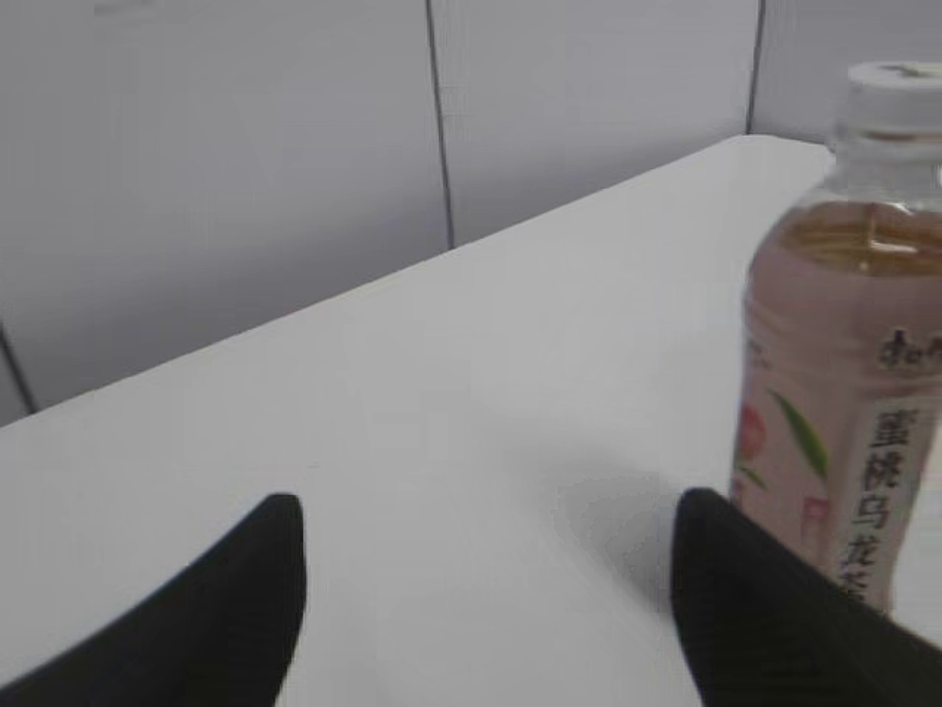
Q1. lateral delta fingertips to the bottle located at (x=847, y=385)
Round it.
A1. Probably 10 cm to the right.

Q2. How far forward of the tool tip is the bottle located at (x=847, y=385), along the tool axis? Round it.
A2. Something like 9 cm.

